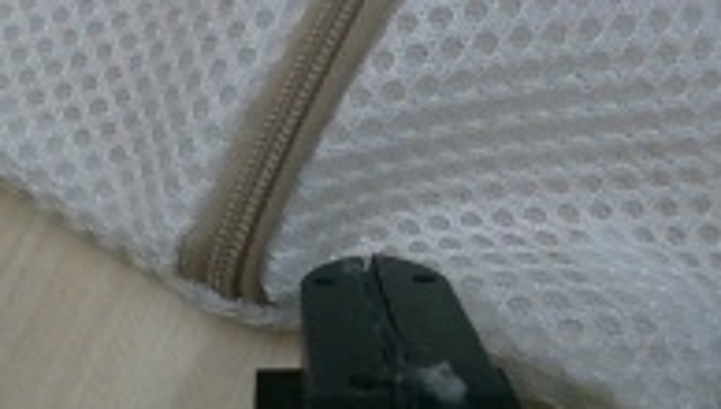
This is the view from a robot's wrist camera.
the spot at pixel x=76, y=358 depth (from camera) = 112 mm
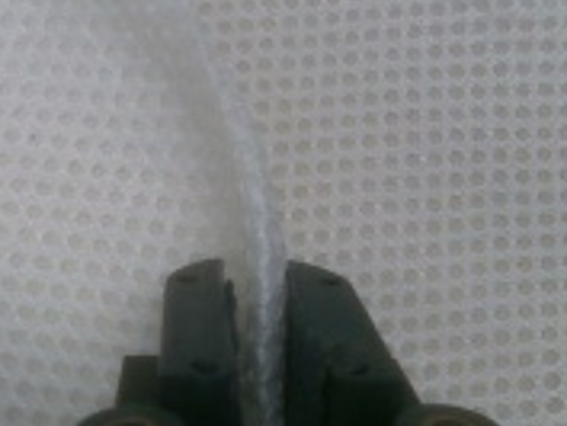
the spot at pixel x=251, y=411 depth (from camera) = 96 mm
